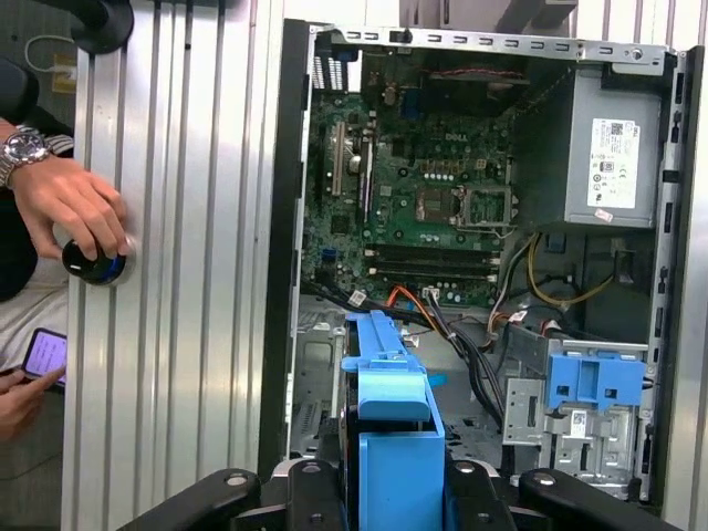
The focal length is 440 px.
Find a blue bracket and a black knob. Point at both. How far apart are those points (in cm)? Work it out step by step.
Blue bracket: pixel (605, 381), depth: about 38.0 cm
Black knob: pixel (100, 271), depth: about 51.3 cm
Gap in the image plane: about 52.7 cm
Depth gap = 51.3 - 38.0 = 13.3 cm
Distance = sqrt(gap in the image plane^2 + depth gap^2) = sqrt(52.7^2 + 13.3^2) = 54.4 cm
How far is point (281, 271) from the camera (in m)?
0.376
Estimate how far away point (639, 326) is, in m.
0.400
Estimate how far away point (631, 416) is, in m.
0.388
